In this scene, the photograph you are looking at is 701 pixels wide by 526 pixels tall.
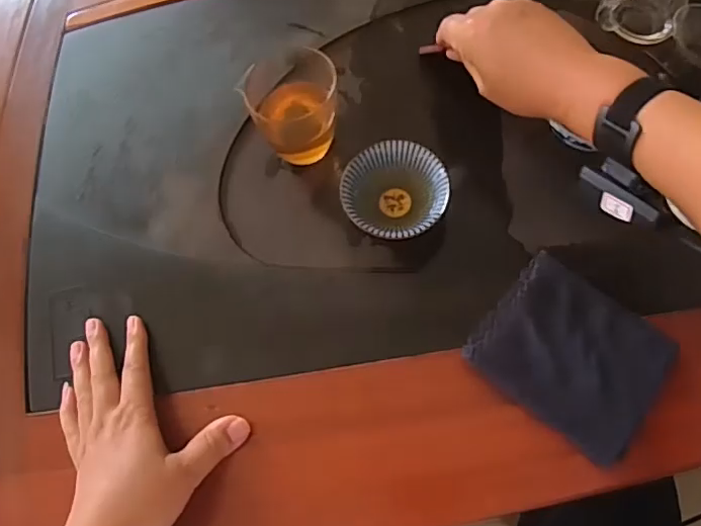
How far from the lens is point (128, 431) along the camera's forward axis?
1.330 feet

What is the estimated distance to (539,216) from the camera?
496 millimetres

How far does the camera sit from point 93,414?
1.413 feet

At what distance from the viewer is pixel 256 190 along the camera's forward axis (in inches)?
20.71

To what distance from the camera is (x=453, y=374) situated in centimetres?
44.0

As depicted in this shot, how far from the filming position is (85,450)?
1.360ft

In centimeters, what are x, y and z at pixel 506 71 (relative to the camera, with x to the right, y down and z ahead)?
(10.6, -13.7, 41.7)

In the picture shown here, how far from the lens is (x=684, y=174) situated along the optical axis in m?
0.332

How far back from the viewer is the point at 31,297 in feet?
1.657

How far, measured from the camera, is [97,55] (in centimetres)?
59.6
